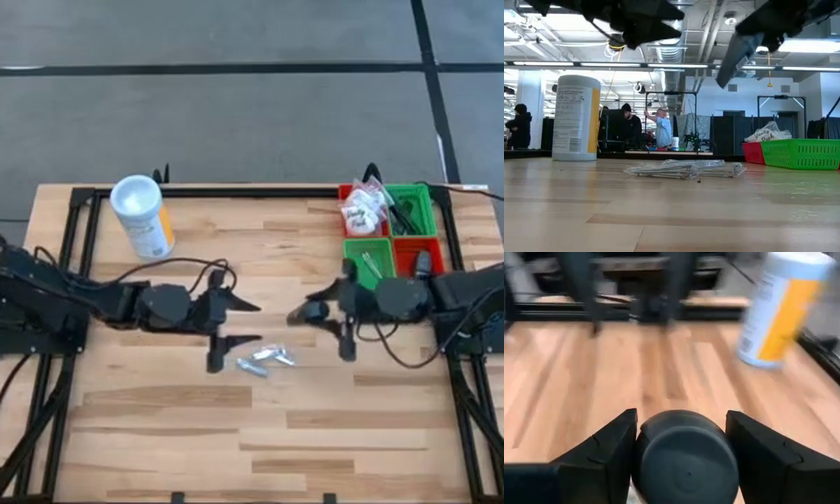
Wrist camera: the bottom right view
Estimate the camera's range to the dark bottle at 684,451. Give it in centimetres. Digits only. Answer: 7.4
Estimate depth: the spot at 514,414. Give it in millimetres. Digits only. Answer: 351
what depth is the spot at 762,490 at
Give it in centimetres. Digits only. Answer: 7.3
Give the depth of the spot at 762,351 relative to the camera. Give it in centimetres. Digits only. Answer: 47.8
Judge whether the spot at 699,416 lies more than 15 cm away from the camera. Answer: Nope
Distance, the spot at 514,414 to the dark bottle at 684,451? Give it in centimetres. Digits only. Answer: 38.0
